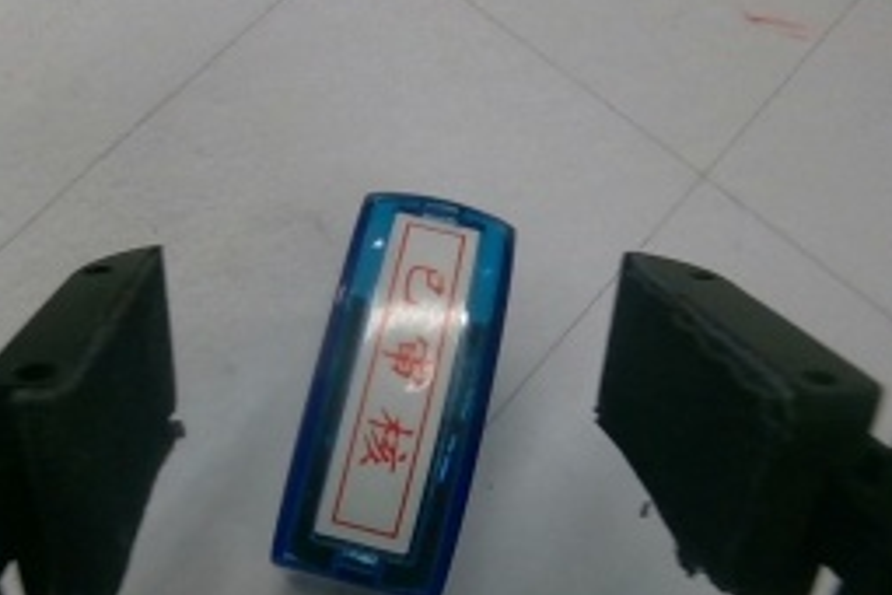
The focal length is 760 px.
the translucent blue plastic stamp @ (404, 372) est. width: 19 mm
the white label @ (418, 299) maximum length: 37 mm
